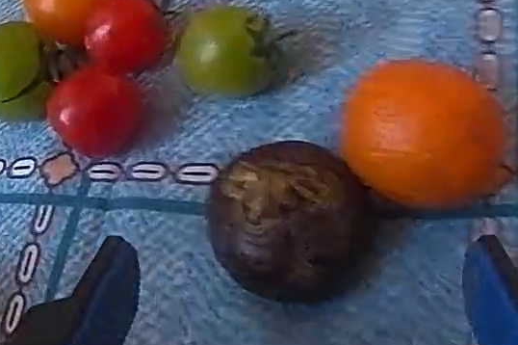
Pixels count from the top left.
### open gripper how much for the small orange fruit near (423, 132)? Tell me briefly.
About 1.5 in.

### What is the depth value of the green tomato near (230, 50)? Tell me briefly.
Maybe 6.5 in.

